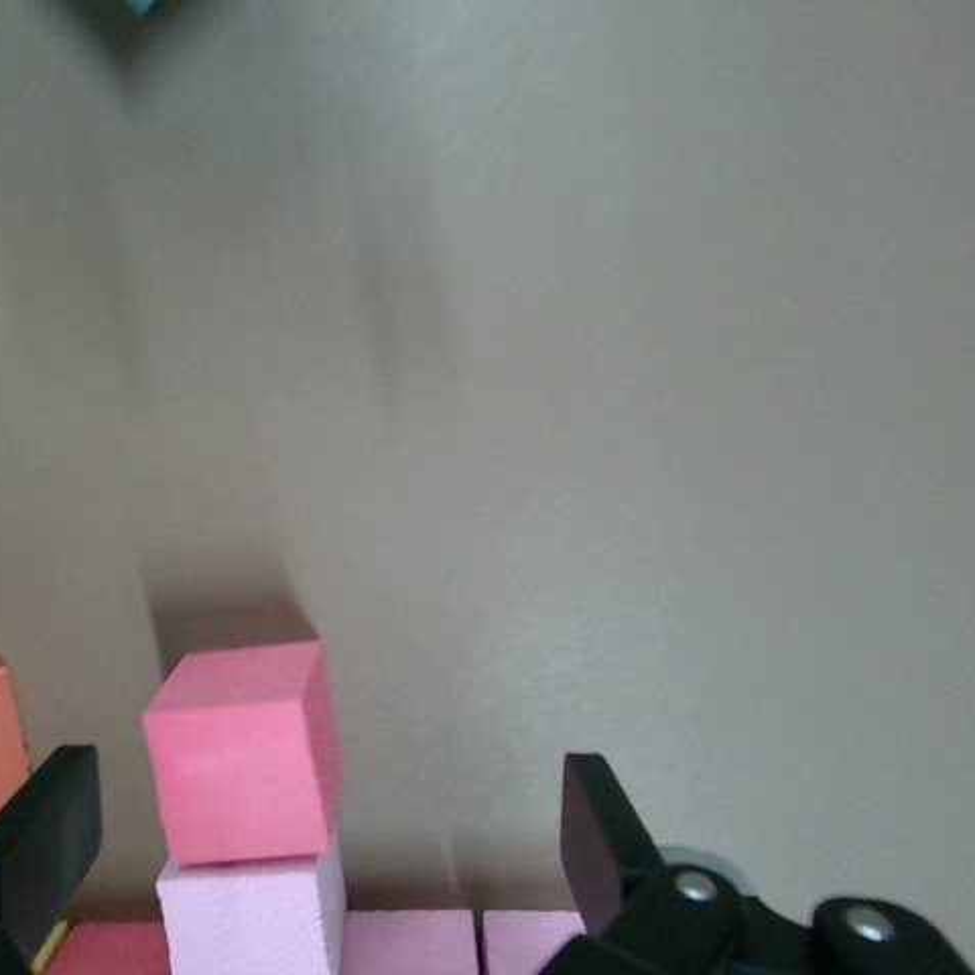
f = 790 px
With a dark bar growing down from the image's top, would the pinkish-red block seen at x=242, y=736 stay uncovered longer than the purple block seen at x=523, y=939?
no

After img = np.flipud(img), which side of the pinkish-red block seen at x=242, y=736 is the purple block seen at x=523, y=939 on, right or left?
right

Should a hand pushing the purple block seen at x=523, y=939 toward the gripper rest on its left side, camera's view?
no

To move the pinkish-red block seen at x=242, y=736 off the picture by the shortest route, should it be slid left or right?
left

